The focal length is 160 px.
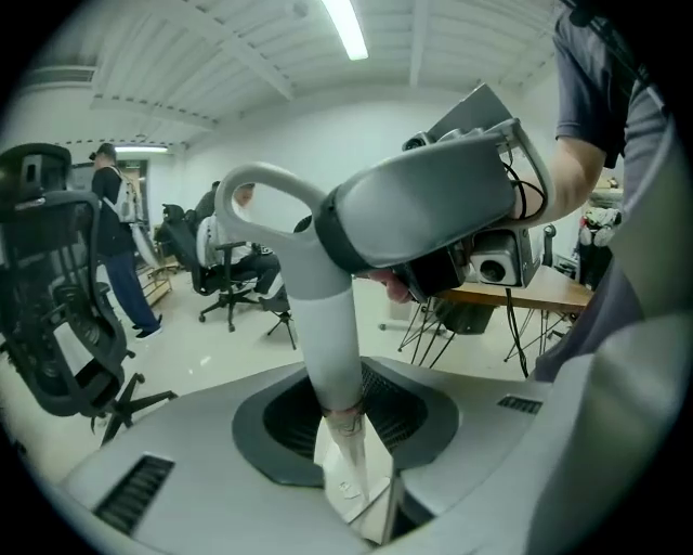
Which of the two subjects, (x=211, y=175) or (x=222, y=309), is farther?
(x=211, y=175)

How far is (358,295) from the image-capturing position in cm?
191.1

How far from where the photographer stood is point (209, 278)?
3.819 ft

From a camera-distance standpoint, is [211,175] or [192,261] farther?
[211,175]

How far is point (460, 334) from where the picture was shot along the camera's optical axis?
1206 mm

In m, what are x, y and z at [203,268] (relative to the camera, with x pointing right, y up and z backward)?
(-1.158, 0.036, -1.124)

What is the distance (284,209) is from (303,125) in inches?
51.73

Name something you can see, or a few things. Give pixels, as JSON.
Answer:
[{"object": "white handle", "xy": [330, 326]}]

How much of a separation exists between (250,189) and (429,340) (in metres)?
1.951

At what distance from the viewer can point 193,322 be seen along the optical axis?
1222 mm

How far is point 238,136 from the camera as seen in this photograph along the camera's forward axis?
6.901ft

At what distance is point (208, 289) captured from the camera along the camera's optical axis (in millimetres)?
1163

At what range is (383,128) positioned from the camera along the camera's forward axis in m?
1.653

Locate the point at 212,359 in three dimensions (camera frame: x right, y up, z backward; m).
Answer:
(-0.922, -0.621, -0.907)

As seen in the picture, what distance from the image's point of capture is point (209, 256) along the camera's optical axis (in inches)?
43.74

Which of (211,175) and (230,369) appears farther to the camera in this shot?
(211,175)

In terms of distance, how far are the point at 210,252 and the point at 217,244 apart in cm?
8.3

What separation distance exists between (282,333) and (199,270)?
0.860 metres
